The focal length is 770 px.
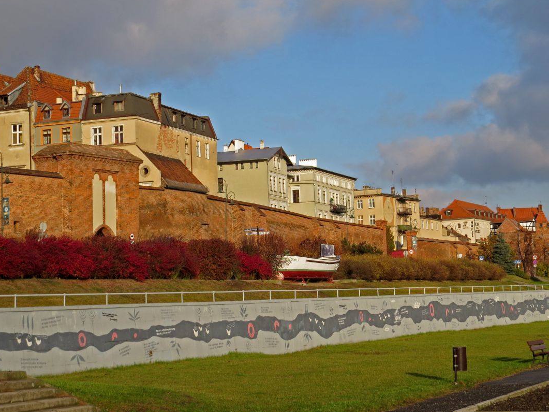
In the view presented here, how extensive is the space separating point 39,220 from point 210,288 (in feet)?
31.9

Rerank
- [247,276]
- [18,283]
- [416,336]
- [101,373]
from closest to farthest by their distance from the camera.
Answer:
[101,373] < [18,283] < [416,336] < [247,276]

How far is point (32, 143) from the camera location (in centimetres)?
6408

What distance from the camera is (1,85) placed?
6884 centimetres

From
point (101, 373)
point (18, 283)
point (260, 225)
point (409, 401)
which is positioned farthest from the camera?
point (260, 225)

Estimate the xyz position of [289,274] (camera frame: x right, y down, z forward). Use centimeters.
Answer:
(99, 454, 5113)

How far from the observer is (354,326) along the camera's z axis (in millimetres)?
35534

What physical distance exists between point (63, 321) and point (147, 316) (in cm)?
341

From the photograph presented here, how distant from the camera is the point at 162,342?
82.8 ft

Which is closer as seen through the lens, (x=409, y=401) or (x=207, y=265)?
(x=409, y=401)

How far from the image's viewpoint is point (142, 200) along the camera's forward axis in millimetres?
48731

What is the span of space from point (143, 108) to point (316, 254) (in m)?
19.8

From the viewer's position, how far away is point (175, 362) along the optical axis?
992 inches

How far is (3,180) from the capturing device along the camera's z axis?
38.6 meters

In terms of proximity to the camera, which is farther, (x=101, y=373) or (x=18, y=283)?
(x=18, y=283)

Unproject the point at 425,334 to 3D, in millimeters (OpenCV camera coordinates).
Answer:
(7946, 6763, 40516)

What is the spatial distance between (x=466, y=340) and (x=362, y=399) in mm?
19389

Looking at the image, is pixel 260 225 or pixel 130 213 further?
pixel 260 225

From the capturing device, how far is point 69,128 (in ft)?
215

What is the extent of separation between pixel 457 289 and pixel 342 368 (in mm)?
37791

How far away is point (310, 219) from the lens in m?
68.3

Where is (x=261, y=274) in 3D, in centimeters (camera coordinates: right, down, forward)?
(-83, 423, 4762)

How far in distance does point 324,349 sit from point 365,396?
14.3m
